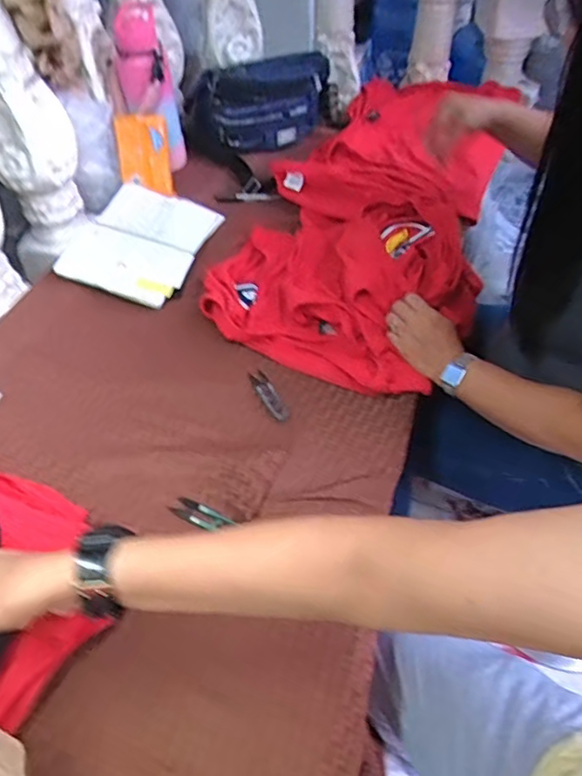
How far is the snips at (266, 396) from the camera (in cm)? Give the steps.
Opposite edges: (252, 372), (285, 421)
Actual span: about 7.9 cm
Span in pixels = sqrt((285 - 252)^2 + (421 - 372)^2) = 59 px
Focal length: about 570 px
Distance = focal length * actual span / span in pixels = 570 * 7.9 / 59 = 76.3 cm
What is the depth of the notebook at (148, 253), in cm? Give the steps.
Opposite edges: (52, 269), (224, 219)
Actual span: about 29.6 cm
Span in pixels = sqrt((224 - 52)^2 + (269 - 219)^2) = 179 px
Distance = focal length * actual span / span in pixels = 570 * 29.6 / 179 = 94.3 cm
